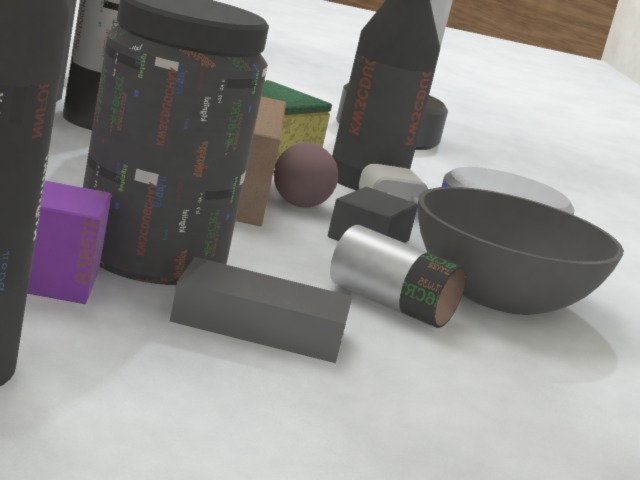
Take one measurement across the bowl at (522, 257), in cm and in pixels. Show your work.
Physical span ~ 9.9 cm
Edges: (420, 228), (603, 280)
Apparent span = sqrt((603 - 420)**2 + (280 - 228)**2) = 190 px
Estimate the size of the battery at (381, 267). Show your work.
Physical span ~ 6.8 cm
Edges: (335, 248), (459, 301)
Apparent span = sqrt((459 - 335)**2 + (301 - 248)**2) = 135 px
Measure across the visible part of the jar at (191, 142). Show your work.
Physical span ~ 7.4 cm
Edges: (93, 126), (249, 153)
Apparent span = sqrt((249 - 93)**2 + (153 - 126)**2) = 158 px
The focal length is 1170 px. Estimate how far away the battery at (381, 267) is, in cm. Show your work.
Depth = focal length * physical span / apparent span = 1170 * 6.8 / 135 = 58.9 cm
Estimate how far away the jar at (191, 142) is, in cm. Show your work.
Depth = focal length * physical span / apparent span = 1170 * 7.4 / 158 = 54.8 cm
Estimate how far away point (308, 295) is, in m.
0.533
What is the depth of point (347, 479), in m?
0.424
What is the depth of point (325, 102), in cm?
83.8
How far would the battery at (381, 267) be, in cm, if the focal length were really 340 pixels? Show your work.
Depth = focal length * physical span / apparent span = 340 * 6.8 / 135 = 17.1 cm
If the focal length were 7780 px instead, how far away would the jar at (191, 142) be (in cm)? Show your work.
Depth = focal length * physical span / apparent span = 7780 * 7.4 / 158 = 364.4 cm
